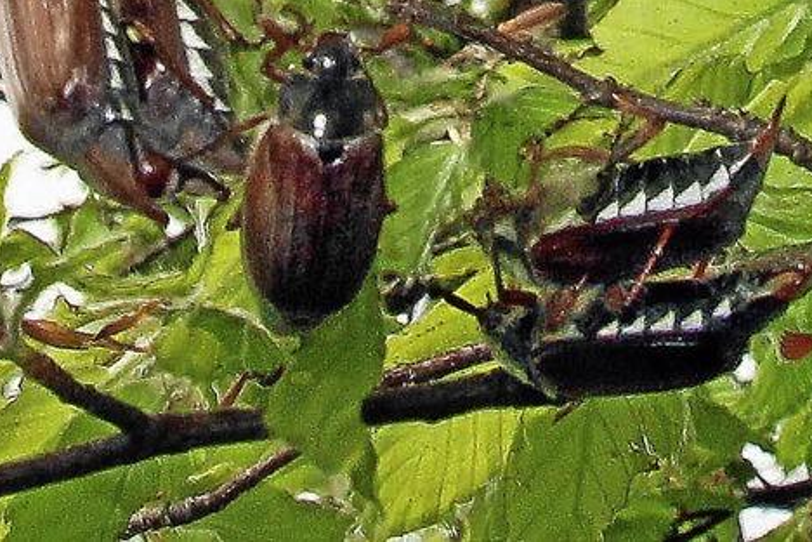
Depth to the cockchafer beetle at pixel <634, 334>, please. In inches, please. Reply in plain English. The camera depth at the cockchafer beetle at pixel <634, 334> is 7.0 inches.
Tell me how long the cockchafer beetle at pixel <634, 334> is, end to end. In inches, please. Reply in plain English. The length of the cockchafer beetle at pixel <634, 334> is about 1.0 inches.
